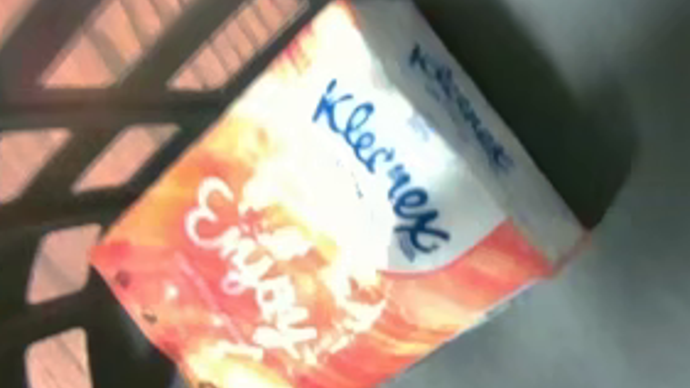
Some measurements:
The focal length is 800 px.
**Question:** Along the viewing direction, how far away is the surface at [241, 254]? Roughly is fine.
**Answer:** roughly 13 cm

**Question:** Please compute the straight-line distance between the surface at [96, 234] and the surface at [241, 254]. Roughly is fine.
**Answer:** roughly 5 cm

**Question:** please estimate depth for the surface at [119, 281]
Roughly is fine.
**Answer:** roughly 15 cm

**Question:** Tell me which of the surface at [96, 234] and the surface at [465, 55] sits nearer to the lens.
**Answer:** the surface at [465, 55]

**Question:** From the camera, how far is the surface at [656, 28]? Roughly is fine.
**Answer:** roughly 12 cm

